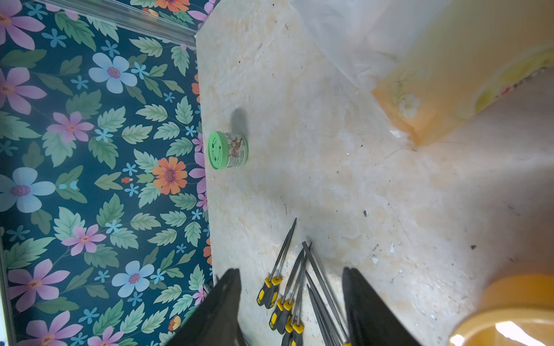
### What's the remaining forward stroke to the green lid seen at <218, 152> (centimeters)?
27.2 cm from the fingertips.

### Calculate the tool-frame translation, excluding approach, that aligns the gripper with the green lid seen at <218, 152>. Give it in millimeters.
Move 126 mm to the left and 46 mm down.

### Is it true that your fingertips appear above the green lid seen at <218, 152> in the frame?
No.

